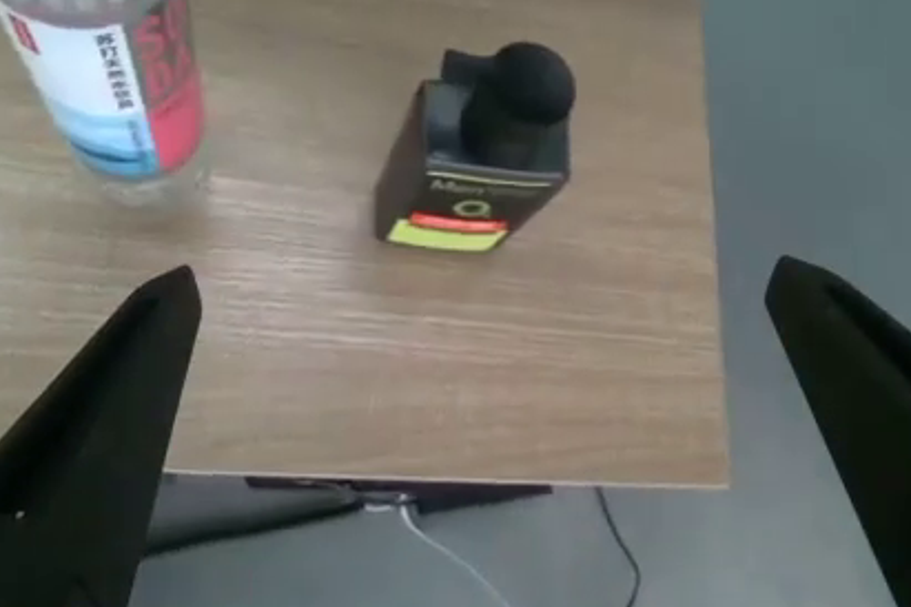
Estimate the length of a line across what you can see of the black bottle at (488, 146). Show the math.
Real size ≈ 7.2 cm
Opposite edges: (398, 141), (568, 151)
Size in pixels = √((568 - 398)² + (151 - 141)²) = 170 px
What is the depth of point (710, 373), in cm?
40.5
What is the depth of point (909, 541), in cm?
9.0
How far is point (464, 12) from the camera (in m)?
0.412
